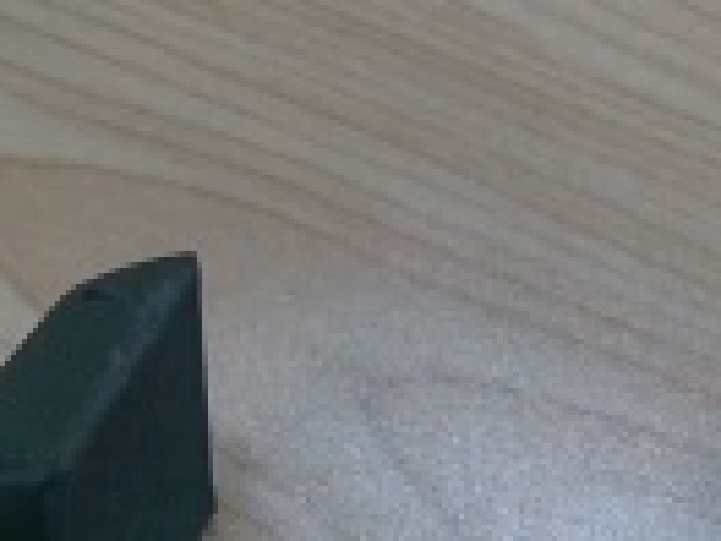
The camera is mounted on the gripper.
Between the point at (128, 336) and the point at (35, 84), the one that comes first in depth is the point at (128, 336).
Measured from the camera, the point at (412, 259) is 120 mm away.
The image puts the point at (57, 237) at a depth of 124 mm.
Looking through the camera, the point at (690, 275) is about 117 mm away.
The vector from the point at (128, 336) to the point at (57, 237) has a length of 46 mm.
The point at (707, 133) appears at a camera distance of 126 mm.
